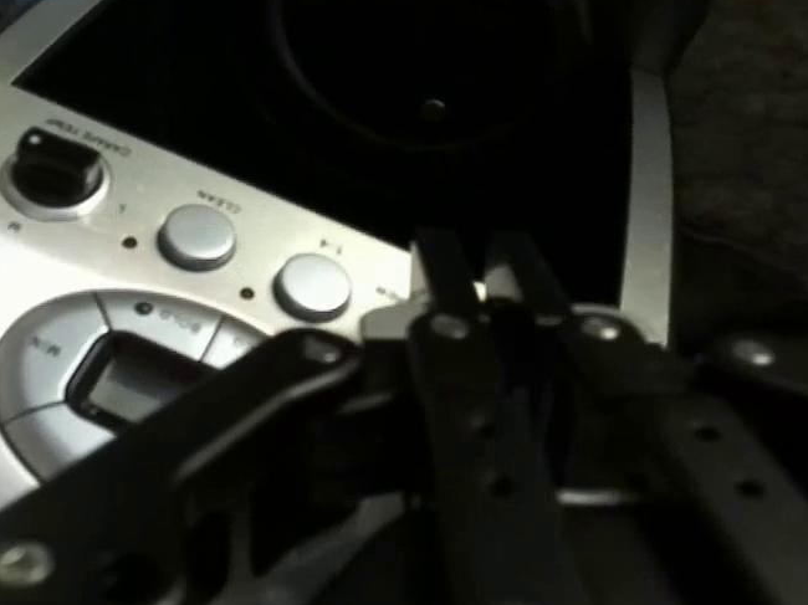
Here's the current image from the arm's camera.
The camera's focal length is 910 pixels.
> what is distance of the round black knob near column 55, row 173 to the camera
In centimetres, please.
17.1
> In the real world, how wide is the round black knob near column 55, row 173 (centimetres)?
1.6
